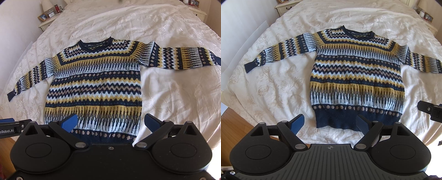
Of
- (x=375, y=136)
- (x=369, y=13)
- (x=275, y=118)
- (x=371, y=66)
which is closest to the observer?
(x=375, y=136)

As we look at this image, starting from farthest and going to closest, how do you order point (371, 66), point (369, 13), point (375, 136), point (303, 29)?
1. point (369, 13)
2. point (303, 29)
3. point (371, 66)
4. point (375, 136)

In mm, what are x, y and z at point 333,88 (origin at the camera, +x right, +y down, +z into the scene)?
(10, -18, 372)

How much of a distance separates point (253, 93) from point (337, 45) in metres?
0.454

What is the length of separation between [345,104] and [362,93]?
0.266 feet

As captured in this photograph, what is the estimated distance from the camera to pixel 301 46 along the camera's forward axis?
45.4 cm

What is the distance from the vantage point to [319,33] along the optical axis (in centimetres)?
50.0

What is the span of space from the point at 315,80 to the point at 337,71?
0.095 meters

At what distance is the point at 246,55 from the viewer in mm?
431

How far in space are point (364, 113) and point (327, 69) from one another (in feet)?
0.722

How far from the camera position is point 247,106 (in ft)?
1.134

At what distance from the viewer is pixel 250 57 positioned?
43.2 cm

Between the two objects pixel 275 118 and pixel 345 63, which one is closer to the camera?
pixel 275 118

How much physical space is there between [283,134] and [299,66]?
0.404 m

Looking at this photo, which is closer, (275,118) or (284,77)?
(275,118)

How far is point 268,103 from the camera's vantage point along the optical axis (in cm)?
35.7

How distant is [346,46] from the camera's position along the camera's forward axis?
1.525ft

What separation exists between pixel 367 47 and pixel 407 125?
1.320 ft

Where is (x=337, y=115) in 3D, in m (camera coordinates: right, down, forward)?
(0.020, 0.074, 0.337)

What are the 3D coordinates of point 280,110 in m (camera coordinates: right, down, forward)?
(-0.193, 0.069, 0.360)

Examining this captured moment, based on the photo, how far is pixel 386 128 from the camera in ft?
0.277

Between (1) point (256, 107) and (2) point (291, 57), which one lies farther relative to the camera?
(2) point (291, 57)

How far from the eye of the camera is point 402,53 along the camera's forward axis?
1.373 ft
